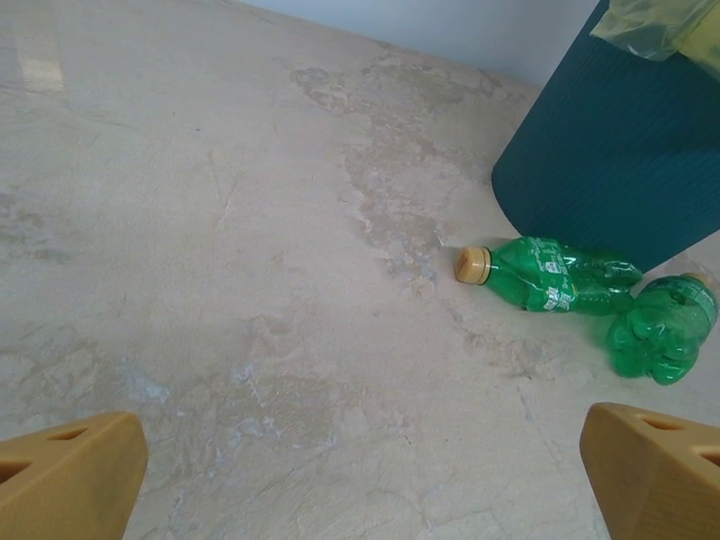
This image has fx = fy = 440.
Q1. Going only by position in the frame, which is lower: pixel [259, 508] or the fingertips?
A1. Pixel [259, 508].

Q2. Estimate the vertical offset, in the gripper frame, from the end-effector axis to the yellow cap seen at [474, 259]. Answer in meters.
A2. 0.078 m down.

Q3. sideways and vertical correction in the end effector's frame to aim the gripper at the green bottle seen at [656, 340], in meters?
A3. 0.233 m to the right / 0.129 m down.

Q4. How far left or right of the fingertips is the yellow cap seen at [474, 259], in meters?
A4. 0.093 m to the right.

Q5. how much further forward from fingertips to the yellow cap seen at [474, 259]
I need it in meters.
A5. Around 0.253 m.

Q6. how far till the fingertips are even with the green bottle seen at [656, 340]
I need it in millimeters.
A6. Around 213 mm.

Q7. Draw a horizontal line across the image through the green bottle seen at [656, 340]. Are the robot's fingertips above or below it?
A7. Below.

